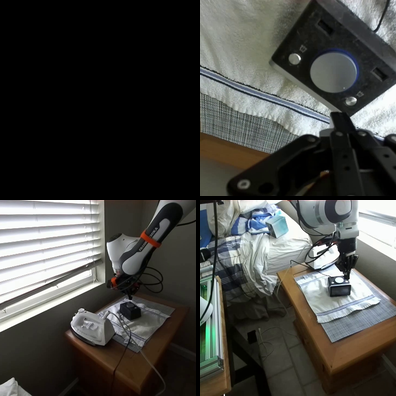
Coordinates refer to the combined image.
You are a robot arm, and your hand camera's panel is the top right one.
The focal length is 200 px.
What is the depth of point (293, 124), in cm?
29.6
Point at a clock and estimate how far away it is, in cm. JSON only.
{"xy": [337, 57], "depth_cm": 15.8}
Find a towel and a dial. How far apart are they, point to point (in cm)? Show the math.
Towel: at (243, 48), depth ~ 24.2 cm
Dial: at (334, 71), depth ~ 16.6 cm
Offset across the image ~ 10.6 cm
Depth offset = 24.2 - 16.6 = 7.6 cm
Total distance = sqrt(offset across the image**2 + depth offset**2) = sqrt(10.6**2 + 7.6**2) = 13.0 cm
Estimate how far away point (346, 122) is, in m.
0.144
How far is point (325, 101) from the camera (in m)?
0.190
